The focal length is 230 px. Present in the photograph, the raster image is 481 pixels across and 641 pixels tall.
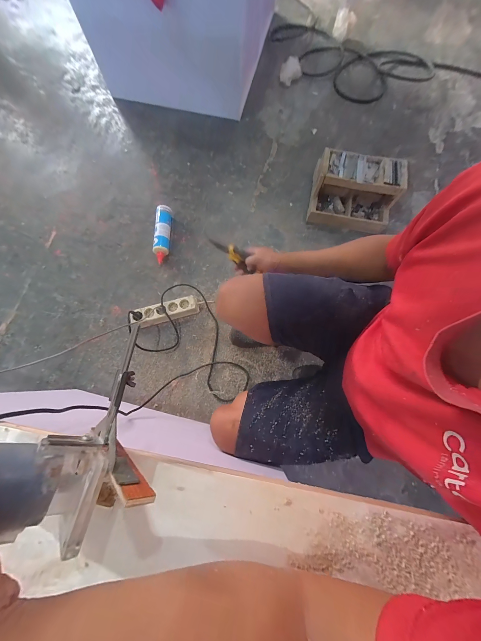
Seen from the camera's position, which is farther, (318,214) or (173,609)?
(318,214)

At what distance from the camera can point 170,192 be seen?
3.545 ft

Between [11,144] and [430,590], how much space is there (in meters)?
2.196

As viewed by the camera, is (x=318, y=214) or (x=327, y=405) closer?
(x=327, y=405)

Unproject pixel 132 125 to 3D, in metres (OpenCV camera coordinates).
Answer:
(-0.581, -1.045, 1.210)

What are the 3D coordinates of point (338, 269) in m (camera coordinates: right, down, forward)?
(0.237, -0.124, 0.546)

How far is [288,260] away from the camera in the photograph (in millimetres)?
587

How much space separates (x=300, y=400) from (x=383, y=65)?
6.827ft

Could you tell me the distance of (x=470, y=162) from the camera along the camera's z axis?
1159mm

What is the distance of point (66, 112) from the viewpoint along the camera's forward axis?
118.9 centimetres

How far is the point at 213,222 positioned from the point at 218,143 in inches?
17.79

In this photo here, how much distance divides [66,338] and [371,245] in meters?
1.092

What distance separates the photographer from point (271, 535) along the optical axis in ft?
0.882

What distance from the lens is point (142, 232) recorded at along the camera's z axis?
1003mm

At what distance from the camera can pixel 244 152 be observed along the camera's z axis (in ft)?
3.697

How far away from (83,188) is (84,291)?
1.934 ft

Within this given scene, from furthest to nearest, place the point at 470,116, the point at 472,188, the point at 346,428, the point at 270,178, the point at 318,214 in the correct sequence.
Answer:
1. the point at 470,116
2. the point at 270,178
3. the point at 318,214
4. the point at 346,428
5. the point at 472,188

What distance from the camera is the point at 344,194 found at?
1056 millimetres

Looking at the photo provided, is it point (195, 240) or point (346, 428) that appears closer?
point (346, 428)

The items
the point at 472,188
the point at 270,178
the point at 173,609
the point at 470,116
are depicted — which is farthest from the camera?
the point at 470,116

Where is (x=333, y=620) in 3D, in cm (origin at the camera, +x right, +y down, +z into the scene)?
(8.0, 25.8, 19.4)

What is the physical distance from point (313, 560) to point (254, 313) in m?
0.324

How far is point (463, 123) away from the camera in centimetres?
128.7
